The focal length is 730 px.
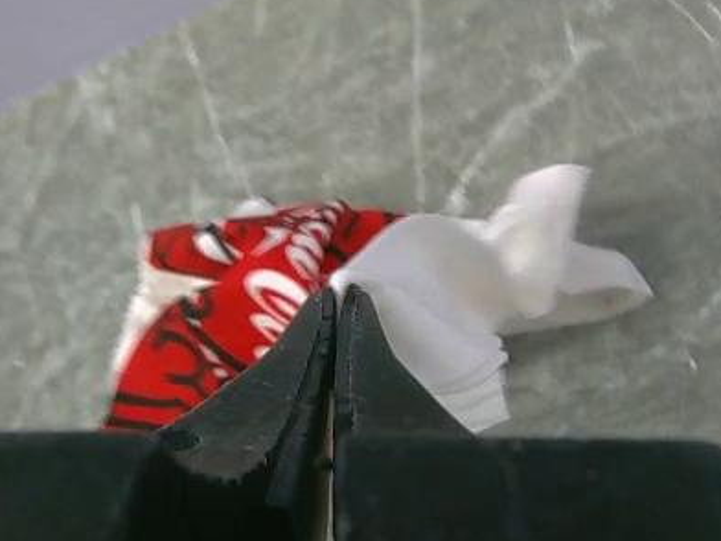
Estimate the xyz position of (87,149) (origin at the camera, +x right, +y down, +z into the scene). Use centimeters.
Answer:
(-25.5, -11.3, 67.0)

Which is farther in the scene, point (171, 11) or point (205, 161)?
point (171, 11)

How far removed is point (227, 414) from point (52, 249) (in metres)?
0.630

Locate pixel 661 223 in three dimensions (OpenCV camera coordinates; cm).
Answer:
(19.1, -3.0, 45.7)

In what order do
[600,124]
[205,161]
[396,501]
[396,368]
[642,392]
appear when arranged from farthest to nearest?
[205,161] → [600,124] → [642,392] → [396,368] → [396,501]

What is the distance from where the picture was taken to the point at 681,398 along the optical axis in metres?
0.431

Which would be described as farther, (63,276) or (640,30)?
(63,276)

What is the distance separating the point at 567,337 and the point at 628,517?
449 millimetres

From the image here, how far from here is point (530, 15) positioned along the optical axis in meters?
0.527

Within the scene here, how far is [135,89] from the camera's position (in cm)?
66.6

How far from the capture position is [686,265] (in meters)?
0.446

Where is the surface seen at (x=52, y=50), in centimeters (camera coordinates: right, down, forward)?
(-29.3, -20.9, 67.5)

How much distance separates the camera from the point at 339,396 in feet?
0.306

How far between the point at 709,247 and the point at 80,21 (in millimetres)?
556

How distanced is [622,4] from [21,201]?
0.559 m

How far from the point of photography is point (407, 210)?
52.8cm

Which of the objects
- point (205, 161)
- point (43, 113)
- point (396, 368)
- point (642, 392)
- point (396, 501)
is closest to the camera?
point (396, 501)

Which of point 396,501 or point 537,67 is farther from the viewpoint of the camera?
point 537,67

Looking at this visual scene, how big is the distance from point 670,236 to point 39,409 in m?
0.513

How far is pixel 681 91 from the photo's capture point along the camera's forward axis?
0.471 m

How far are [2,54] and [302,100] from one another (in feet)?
1.001

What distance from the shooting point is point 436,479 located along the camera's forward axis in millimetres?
33

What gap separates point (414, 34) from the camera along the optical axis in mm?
562
